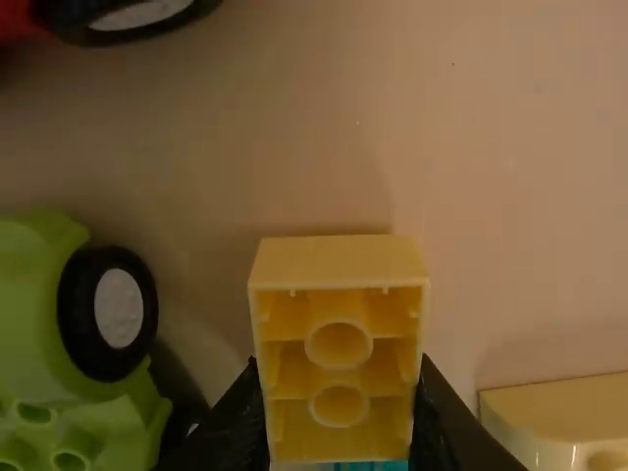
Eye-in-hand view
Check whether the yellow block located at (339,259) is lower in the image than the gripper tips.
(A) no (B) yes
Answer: (A) no
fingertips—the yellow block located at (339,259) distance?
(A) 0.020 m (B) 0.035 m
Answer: (B) 0.035 m
